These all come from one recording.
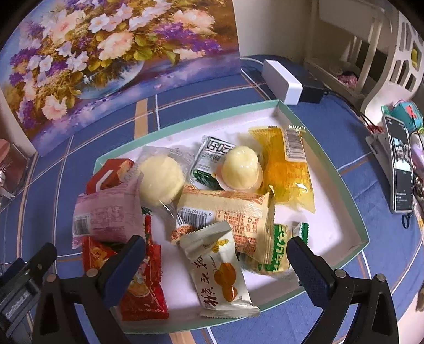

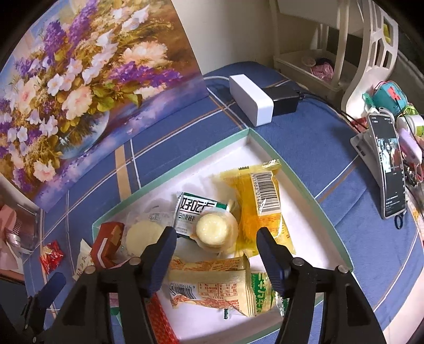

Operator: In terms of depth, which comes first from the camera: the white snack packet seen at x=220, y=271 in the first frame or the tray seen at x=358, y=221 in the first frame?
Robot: the white snack packet
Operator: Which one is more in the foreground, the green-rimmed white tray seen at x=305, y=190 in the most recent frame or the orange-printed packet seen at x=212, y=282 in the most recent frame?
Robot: the orange-printed packet
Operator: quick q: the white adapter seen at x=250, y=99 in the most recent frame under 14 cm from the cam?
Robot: no
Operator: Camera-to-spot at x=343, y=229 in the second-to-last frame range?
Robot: 14.7 cm
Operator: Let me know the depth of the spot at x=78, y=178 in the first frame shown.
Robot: 23.6 cm
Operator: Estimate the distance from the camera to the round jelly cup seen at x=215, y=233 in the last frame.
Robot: 13.4 cm
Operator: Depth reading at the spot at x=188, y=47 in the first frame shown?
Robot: 26.7 cm
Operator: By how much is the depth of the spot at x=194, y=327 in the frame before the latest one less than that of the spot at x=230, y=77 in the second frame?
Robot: 15.2 cm
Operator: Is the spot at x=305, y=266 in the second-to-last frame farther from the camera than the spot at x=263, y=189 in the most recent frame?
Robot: no
